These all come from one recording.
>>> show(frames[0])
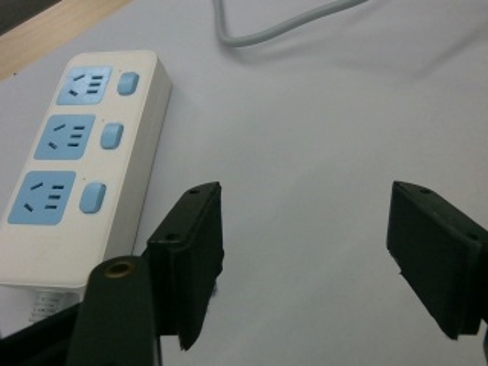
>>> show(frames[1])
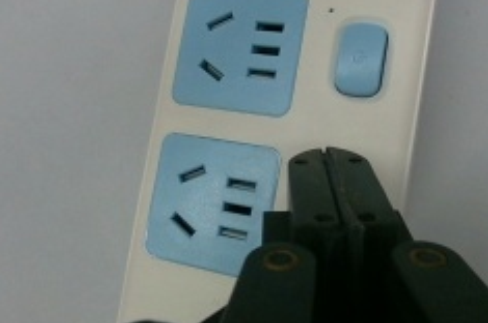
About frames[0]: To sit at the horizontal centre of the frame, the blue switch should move right.
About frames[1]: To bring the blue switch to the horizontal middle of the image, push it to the left.
